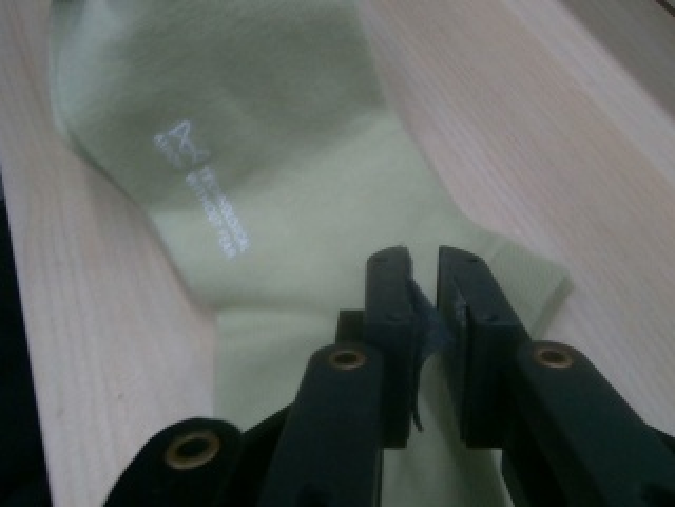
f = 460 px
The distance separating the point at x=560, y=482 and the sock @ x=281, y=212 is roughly 96 mm.
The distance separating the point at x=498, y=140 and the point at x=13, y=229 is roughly 161 mm.
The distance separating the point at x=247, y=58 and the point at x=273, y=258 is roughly 57 mm.
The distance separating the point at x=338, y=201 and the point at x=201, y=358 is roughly 58 mm.
